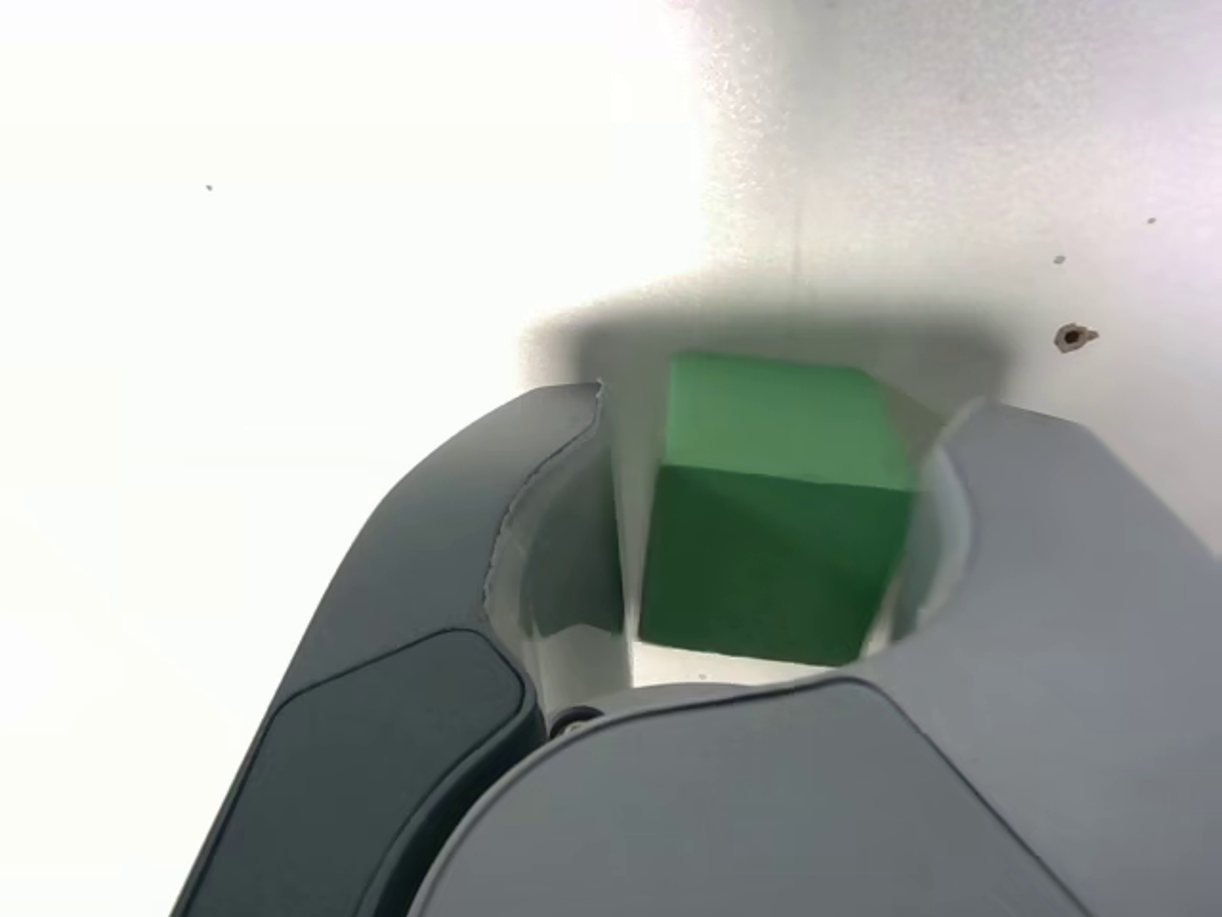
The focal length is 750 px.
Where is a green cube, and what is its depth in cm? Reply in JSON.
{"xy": [783, 495], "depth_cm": 10.5}
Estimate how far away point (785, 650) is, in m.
0.12
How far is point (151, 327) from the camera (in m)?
0.15
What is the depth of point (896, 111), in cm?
11.6
